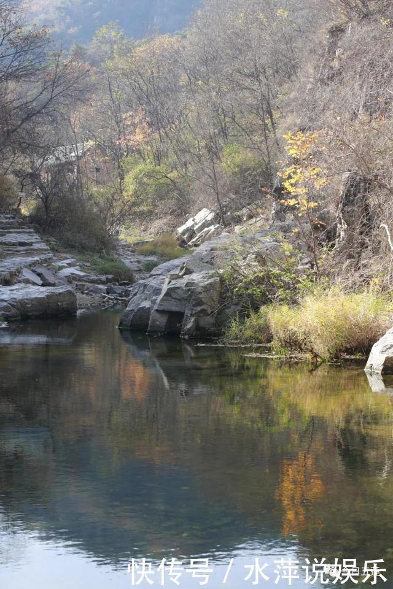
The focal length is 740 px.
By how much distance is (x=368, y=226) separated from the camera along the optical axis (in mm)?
15812

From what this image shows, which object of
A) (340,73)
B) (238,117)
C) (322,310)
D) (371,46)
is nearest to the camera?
(322,310)

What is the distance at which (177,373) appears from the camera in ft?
37.8

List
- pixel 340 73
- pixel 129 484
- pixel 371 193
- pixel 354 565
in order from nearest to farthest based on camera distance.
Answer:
pixel 354 565 → pixel 129 484 → pixel 371 193 → pixel 340 73

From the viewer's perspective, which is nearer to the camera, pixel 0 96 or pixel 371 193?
pixel 371 193

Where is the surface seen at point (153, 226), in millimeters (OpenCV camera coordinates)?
(-2460, -3856, 42094)

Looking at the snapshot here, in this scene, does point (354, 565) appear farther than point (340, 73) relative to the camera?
No

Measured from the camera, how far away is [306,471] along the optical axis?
652 centimetres

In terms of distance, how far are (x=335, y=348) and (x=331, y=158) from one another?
3943 millimetres

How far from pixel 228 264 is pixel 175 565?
10.9m

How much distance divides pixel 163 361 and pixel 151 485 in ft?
22.1

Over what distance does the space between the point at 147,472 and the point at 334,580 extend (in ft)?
7.67

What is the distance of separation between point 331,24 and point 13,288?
15442mm

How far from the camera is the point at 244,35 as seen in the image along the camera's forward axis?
39.8 metres

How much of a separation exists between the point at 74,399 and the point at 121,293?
51.1ft

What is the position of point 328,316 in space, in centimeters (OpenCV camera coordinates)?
(213, 35, 1196)

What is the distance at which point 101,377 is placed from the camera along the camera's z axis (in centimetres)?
1121

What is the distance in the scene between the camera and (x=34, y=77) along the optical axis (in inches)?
1211

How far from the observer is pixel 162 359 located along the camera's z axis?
1308cm

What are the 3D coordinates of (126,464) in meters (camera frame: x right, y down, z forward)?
(-0.64, 1.55, 6.75)

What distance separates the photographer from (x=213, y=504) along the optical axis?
5.73 meters

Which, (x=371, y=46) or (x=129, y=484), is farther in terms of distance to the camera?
(x=371, y=46)

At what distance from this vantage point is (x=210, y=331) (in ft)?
51.1
